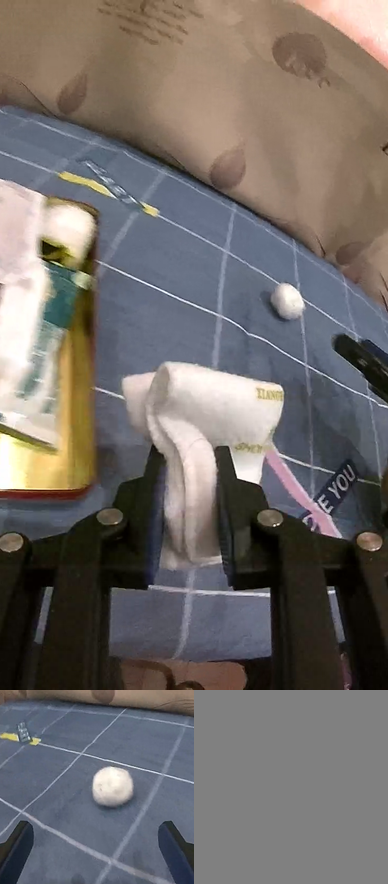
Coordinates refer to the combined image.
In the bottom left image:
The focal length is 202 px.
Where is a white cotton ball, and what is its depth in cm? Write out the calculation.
Pixel: (113, 787)
Endpoints: (111, 807), (113, 766)
Span in pixels = √((113 - 111)² + (807 - 766)²) = 41 px
True span ≈ 4.3 cm
Distance = focal length × true span / span in pixels = 202 × 4.3 / 41 = 21.2 cm
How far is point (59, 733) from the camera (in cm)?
36.6
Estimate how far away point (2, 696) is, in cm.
61.9
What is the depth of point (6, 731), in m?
0.434
